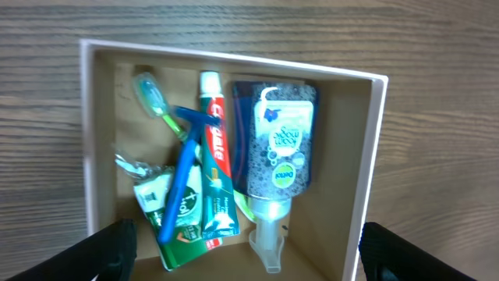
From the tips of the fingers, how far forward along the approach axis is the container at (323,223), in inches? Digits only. 4.5
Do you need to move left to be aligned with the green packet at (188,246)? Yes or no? Yes.
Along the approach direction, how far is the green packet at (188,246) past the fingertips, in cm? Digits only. 9.2
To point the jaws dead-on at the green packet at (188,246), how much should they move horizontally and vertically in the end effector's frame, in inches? 2.2 to the left; 4.5 down
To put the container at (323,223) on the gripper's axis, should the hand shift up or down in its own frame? down
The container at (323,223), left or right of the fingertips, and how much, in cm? 7.1 to the right
